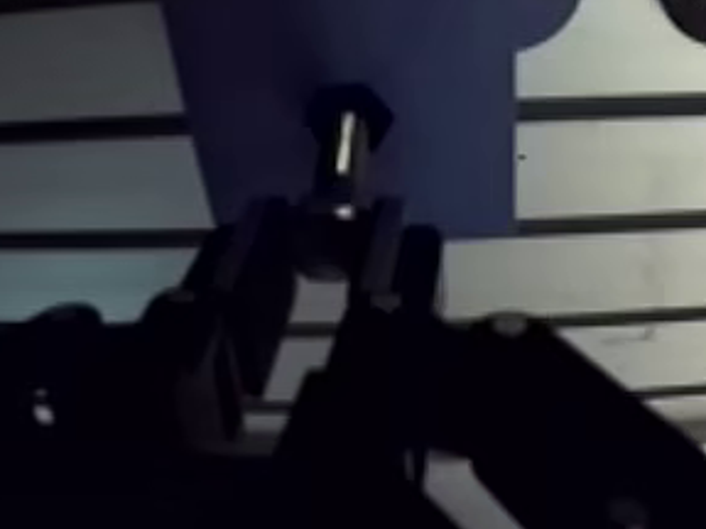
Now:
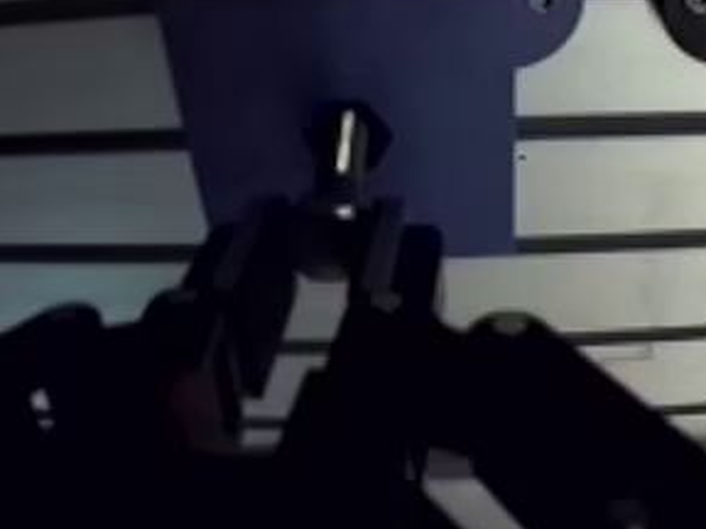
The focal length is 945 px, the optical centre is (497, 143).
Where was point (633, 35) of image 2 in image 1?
[633, 17]
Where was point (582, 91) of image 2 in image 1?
[582, 73]
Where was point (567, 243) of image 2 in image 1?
[570, 224]
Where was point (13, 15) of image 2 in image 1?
[15, 4]
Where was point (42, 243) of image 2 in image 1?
[46, 230]
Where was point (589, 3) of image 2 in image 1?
out of view
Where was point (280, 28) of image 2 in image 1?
[282, 13]
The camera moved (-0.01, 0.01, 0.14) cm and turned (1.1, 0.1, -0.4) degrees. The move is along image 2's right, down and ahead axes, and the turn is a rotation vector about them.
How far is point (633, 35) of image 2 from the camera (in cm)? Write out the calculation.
Same point in image 1: (633, 17)
Lens distortion: small
Corrected for the turn = (633, 17) rotated by (-1.1, -0.1, 0.4) degrees = (632, 36)
Shift in x = 632 - 633 = -1 px, too small to triangulate
Depth ≈ 27.4 cm
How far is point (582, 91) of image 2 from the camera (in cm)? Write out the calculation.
Same point in image 1: (582, 73)
Lens distortion: small
Corrected for the turn = (582, 73) rotated by (-1.1, -0.1, 0.4) degrees = (581, 92)
Shift in x = 581 - 582 = -1 px, too small to triangulate
Depth ≈ 28.5 cm
